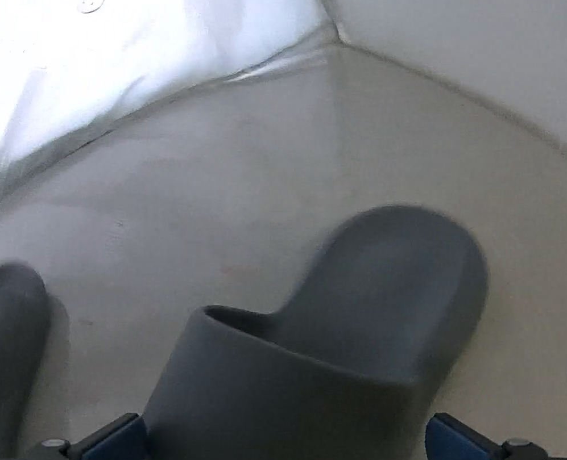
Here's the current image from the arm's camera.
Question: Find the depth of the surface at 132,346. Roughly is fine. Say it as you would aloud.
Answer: twenty-eight centimetres

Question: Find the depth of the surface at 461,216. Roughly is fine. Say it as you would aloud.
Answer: thirty centimetres

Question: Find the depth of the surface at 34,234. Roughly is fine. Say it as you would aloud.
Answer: forty-five centimetres

